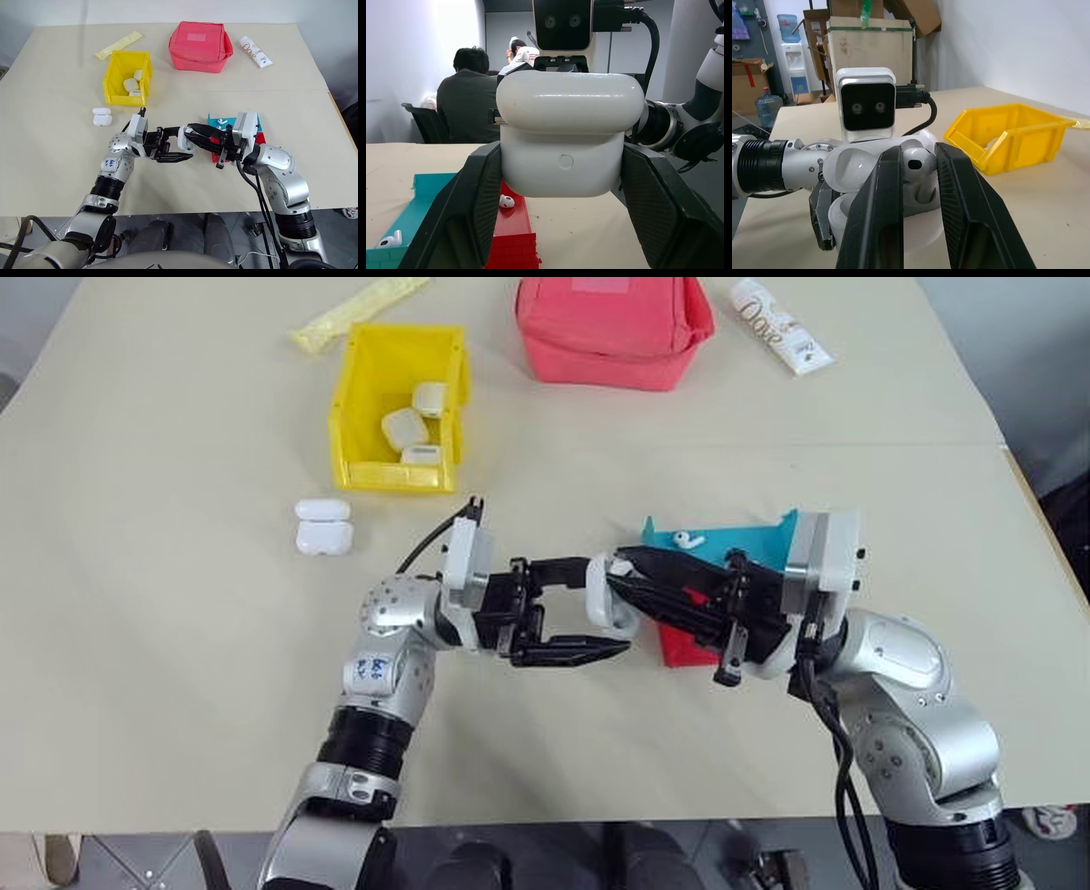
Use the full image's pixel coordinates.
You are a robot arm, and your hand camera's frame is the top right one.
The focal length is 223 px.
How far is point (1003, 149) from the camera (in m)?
0.322
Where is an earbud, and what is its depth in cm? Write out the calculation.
Location: (917, 162)
Edges: (919, 147), (919, 181)
Size in pixels = 181 - 147 = 34 px
Physical size ≈ 1.5 cm
Depth = focal length · physical size / size in pixels = 223 · 1.5 / 34 = 9.8 cm
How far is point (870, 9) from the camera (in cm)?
96.8
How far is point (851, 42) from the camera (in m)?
1.024
